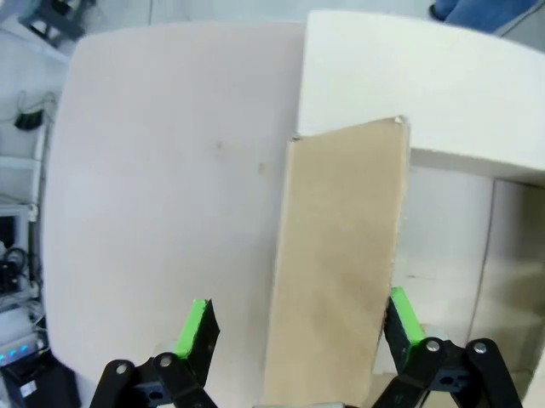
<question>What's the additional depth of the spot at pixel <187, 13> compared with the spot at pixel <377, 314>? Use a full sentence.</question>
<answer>Along the optical axis, the spot at pixel <187, 13> is offset behind the spot at pixel <377, 314> by 1039 mm.</answer>
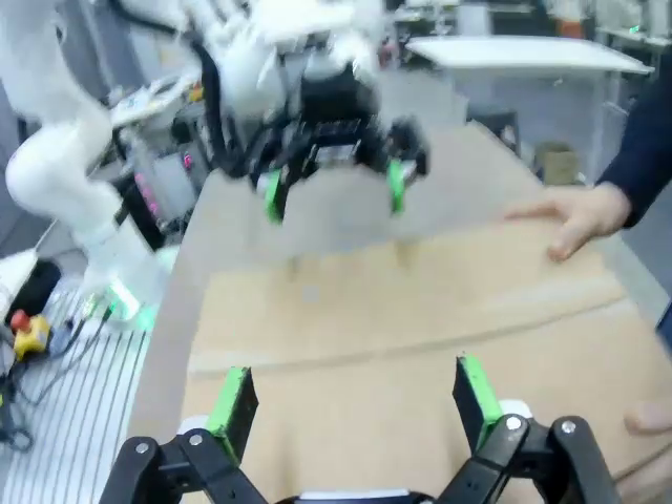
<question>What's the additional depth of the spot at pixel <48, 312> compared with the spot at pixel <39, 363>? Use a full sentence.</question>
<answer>Along the optical axis, the spot at pixel <48, 312> is offset behind the spot at pixel <39, 363> by 122 mm.</answer>
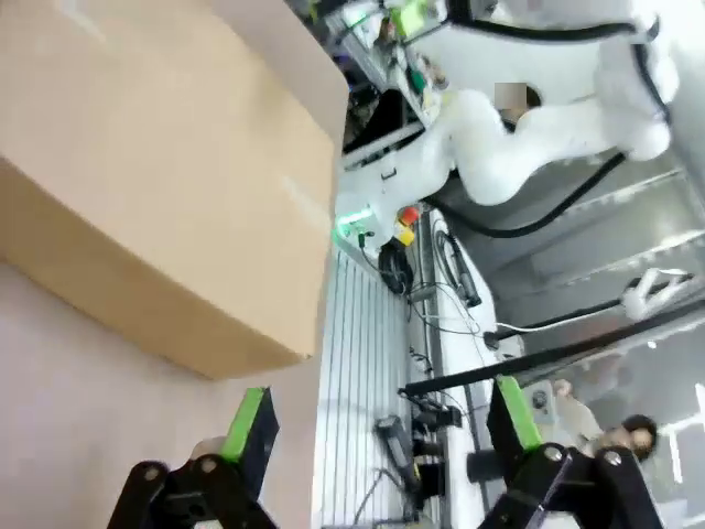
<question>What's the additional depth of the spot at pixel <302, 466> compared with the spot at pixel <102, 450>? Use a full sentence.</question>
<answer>Along the optical axis, the spot at pixel <302, 466> is offset behind the spot at pixel <102, 450> by 152 mm.</answer>
